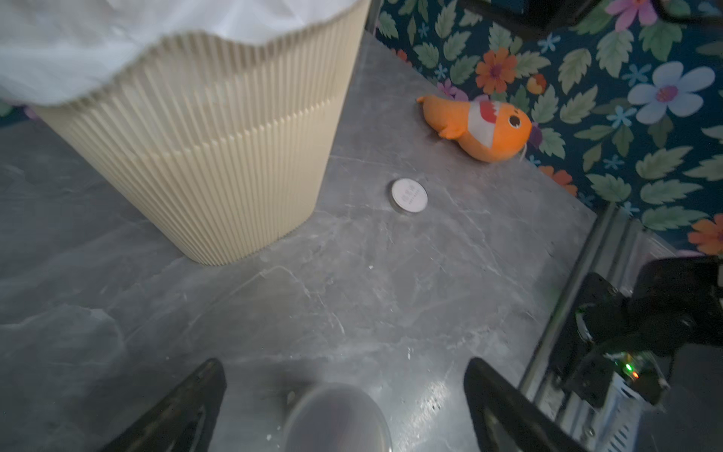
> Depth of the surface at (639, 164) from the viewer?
About 48 centimeters
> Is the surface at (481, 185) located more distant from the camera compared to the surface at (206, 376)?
Yes
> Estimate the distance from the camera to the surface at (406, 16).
About 64 centimeters
